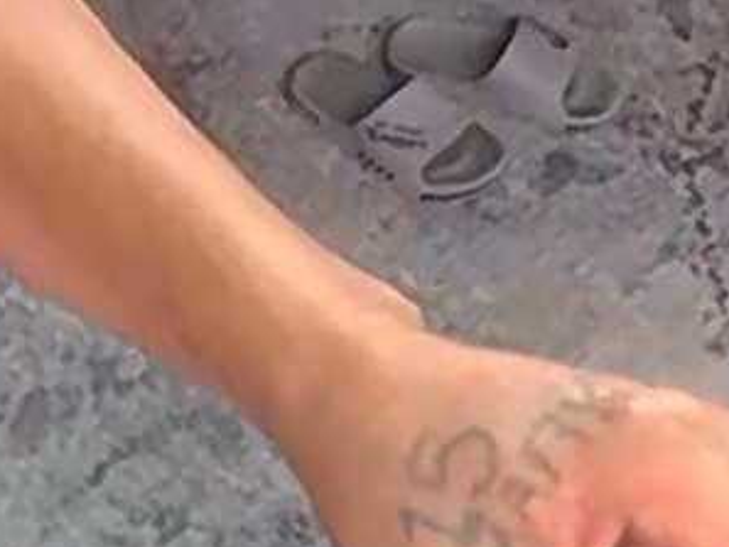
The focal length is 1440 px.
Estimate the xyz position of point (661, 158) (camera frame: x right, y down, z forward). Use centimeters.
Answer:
(30.4, -11.8, 145.6)

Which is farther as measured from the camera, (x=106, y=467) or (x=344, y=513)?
(x=106, y=467)

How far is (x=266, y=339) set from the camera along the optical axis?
32.9 centimetres

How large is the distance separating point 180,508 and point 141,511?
3.4cm

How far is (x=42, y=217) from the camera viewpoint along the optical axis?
0.365m

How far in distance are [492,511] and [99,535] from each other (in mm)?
1034

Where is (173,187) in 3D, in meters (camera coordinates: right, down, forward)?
(-0.046, -0.021, 0.355)

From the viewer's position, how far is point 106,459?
4.326 feet

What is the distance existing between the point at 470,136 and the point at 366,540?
119.7 centimetres

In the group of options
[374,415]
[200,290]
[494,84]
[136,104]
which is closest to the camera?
[374,415]

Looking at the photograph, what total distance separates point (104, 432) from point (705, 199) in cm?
62.5

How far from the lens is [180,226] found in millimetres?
347

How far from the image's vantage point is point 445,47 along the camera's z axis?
4.999 feet

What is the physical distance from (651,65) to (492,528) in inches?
51.30

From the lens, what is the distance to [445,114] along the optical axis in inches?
58.84

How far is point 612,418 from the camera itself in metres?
0.280

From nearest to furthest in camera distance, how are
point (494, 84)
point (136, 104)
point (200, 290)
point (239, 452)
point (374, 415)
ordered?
point (374, 415)
point (200, 290)
point (136, 104)
point (239, 452)
point (494, 84)

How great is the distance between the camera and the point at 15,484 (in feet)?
4.323

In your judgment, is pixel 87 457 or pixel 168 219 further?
pixel 87 457

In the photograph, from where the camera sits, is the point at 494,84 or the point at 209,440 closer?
the point at 209,440

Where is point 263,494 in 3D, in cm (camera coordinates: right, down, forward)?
(-8.7, 19.3, 128.0)

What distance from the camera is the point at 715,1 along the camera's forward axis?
1572 mm

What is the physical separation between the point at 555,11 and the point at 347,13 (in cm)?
25.4
